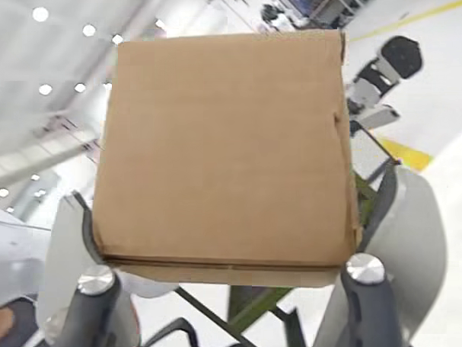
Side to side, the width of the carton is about 7.8 centimetres.
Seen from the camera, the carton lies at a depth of 11.1 centimetres.
